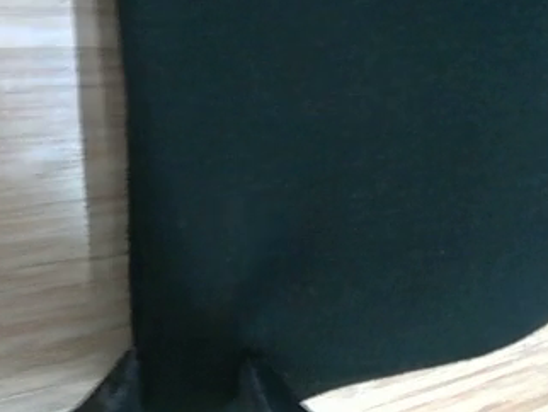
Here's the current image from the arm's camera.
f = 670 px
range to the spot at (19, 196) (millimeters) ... 120
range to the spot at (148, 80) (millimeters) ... 123
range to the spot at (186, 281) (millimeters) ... 137
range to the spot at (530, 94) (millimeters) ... 175
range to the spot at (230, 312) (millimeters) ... 144
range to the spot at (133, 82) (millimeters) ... 123
